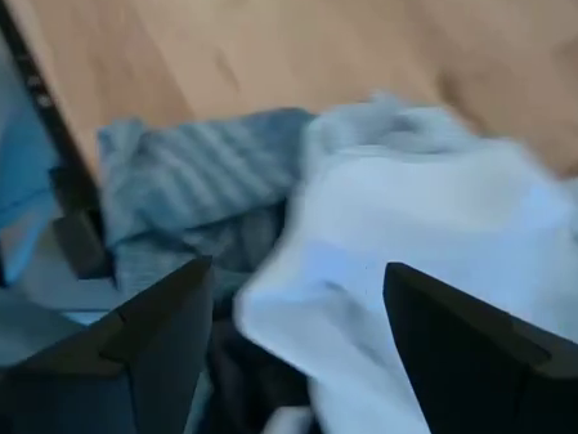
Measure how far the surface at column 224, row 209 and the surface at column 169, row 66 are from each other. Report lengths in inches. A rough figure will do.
Roughly 5 inches

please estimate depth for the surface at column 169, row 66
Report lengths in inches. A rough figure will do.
Roughly 14 inches

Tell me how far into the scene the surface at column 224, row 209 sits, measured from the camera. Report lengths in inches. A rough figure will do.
Roughly 12 inches

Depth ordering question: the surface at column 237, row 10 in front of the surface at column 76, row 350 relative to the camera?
No

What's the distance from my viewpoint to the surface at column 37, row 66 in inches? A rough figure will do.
Roughly 14 inches

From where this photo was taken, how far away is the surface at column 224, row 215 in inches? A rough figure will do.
Roughly 12 inches

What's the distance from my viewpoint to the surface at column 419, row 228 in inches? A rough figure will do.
Roughly 10 inches

